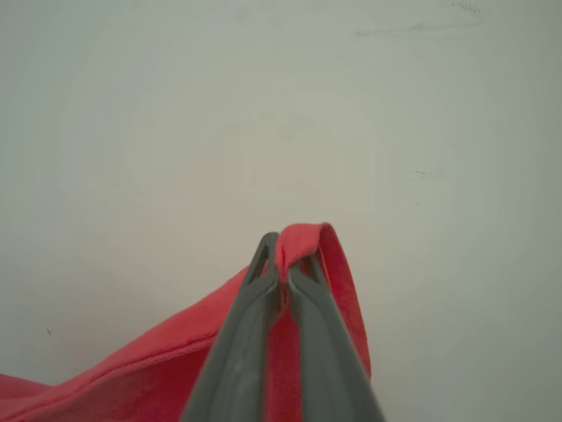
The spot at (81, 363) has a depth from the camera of 34.3 cm.
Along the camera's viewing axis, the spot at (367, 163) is 23.8 cm out.
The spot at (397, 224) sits 23.7 cm from the camera.
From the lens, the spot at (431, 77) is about 22.2 cm away.
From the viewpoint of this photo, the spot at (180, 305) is 29.6 cm away.
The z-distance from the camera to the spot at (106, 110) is 29.7 cm.
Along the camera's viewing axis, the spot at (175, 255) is 29.2 cm out.
